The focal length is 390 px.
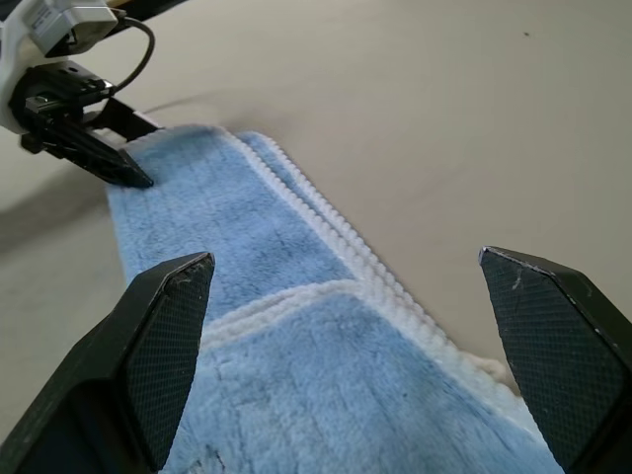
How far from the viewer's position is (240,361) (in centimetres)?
15.4

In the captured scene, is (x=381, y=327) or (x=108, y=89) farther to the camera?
(x=108, y=89)

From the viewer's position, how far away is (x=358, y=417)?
0.131 meters

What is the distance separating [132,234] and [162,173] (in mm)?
57

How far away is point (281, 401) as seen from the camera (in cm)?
13.8

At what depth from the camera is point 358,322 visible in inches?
6.22

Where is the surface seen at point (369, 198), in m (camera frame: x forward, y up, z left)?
(0.225, 0.022, -0.034)

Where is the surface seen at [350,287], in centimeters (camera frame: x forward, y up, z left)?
(17.1, -2.2, -1.7)

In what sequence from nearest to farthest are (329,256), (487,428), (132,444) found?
(132,444) < (487,428) < (329,256)

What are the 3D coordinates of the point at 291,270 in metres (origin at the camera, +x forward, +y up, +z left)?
(0.191, -0.016, 0.010)

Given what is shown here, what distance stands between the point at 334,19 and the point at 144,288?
0.461 metres

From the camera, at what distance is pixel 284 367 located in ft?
0.489

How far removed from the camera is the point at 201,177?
10.30 inches

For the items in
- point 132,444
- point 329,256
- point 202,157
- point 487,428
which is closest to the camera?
point 132,444

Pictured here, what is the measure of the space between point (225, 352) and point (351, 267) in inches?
2.68

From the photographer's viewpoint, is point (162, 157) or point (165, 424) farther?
point (162, 157)

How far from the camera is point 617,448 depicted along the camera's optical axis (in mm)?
61

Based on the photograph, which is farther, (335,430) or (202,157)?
(202,157)

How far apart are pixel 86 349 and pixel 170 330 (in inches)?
0.60

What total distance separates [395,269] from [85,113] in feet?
0.825

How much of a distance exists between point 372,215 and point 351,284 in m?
0.056

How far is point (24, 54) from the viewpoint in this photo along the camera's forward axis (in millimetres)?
231

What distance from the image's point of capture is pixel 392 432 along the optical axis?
12.6 centimetres
